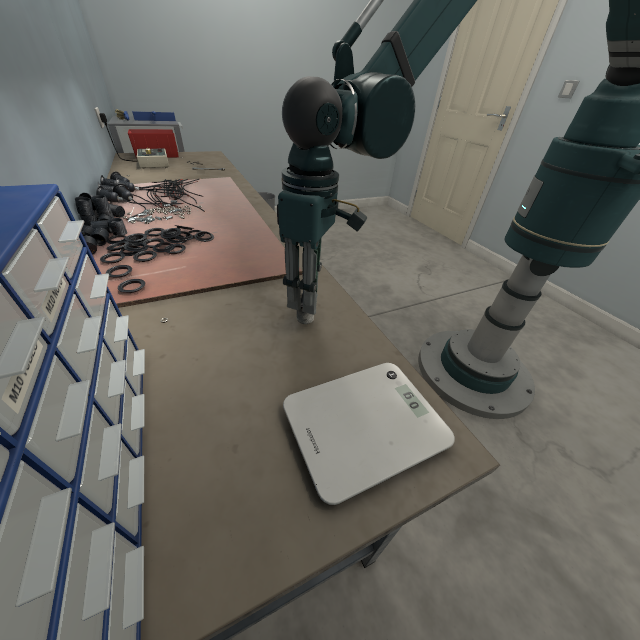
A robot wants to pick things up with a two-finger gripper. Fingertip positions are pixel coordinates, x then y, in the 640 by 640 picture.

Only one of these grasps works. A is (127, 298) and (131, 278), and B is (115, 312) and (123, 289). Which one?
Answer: A

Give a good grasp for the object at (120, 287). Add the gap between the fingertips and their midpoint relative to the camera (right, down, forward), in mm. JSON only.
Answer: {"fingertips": [[113, 292], [150, 282]], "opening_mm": 78, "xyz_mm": [-436, -76, 671]}

